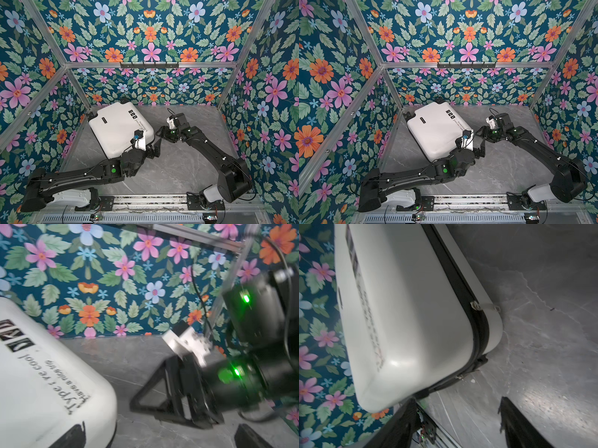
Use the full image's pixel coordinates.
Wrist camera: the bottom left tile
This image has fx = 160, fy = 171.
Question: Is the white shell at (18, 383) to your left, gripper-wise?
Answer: Yes.

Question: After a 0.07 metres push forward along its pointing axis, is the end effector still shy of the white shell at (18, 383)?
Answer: Yes.

